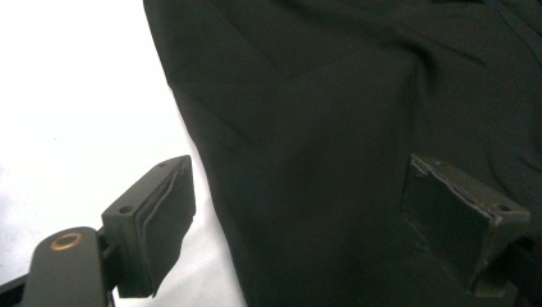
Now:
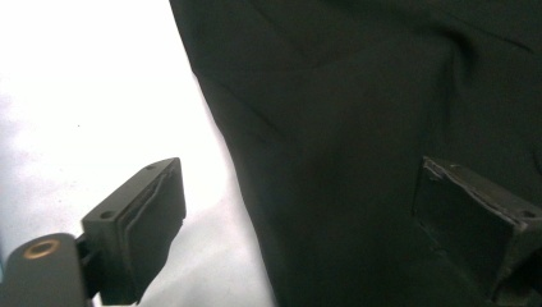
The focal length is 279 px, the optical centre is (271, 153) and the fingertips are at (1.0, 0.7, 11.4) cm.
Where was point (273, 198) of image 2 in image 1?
[243, 205]
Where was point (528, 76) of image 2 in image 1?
[483, 87]
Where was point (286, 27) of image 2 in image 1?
[260, 41]
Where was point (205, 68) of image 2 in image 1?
[180, 81]
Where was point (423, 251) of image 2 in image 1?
[394, 251]
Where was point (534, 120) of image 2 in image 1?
[490, 129]
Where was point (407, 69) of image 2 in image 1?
[373, 81]
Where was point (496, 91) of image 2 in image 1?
[455, 102]
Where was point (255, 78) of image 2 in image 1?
[228, 91]
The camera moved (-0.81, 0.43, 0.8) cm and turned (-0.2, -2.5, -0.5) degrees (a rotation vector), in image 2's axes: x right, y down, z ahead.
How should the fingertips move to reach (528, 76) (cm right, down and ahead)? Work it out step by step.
Same point in image 1: (483, 87)
Lens distortion: small
With the camera's turn undone = (483, 87) rotated by (0.2, 2.5, 0.5) degrees = (504, 86)
Shift in x = 504 − 528 = -24 px
Pixels from centre = 504 − 271 = 233 px
Depth = (focal length × move right − pixels from centre × move ahead) / shift = (279 × (-0.81) − 233 × 0.8) / (-24) = (-225.99 − 186.4) / (-24) = -412.39 / (-24) = 17.2 cm
Right of the camera ≈ 16.1 cm
Down from the camera ≈ -4.8 cm
Offset = (right, down, depth) − fingertips = (16.1, -4.8, 17.2) − (1.0, 0.7, 11.4) = (15.1, -5.5, 5.8) cm
Between the fingers? no
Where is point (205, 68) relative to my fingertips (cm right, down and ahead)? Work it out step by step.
Same point in image 1: (180, 81)
Lens distortion: small
With the camera's turn undone = (180, 81) rotated by (0.2, 2.5, 0.5) degrees = (194, 80)
Shift in y = 80 − 68 = 12 px
Pixels from centre = 80 − 153 = -73 px
Depth = (focal length × move down − pixels from centre × move ahead) / shift = (279 × 0.43 − (-73) × 0.8) / 12 = (119.97 − (-58.4)) / 12 = 178.37 / 12 = 14.9 cm
Right of the camera = (x − centre x) × depth / focal length = (205 − 271) × 14.9 / 279 = -3.5 cm
Down from the camera = (y − centre y) × depth / focal length = (68 − 153) × 14.9 / 279 = -4.5 cm
Offset = (right, down, depth) − fingertips = (-3.5, -4.5, 14.9) − (1.0, 0.7, 11.4) = (-4.5, -5.2, 3.5) cm
Between the fingers? no
